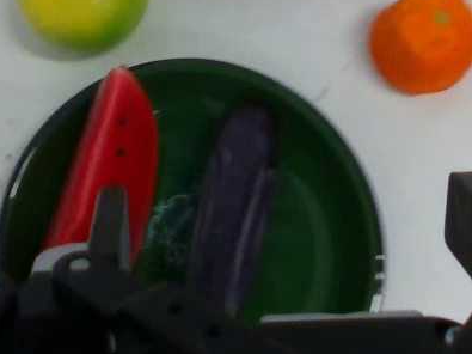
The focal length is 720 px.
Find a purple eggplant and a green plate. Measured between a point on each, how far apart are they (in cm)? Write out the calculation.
Purple eggplant: at (237, 190), depth: about 40.7 cm
Green plate: at (319, 264), depth: about 42.7 cm
Difference across the image: about 6.8 cm
Depth difference = 42.7 - 40.7 = 2.0 cm
Straight-line distance = sqrt(difference across the image^2 + depth difference^2) = sqrt(6.8^2 + 2.0^2) = 7.1 cm
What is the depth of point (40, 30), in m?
0.439
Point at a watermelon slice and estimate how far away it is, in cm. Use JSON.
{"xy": [115, 154], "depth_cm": 39.3}
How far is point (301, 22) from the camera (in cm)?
47.5
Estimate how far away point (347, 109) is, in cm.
45.5
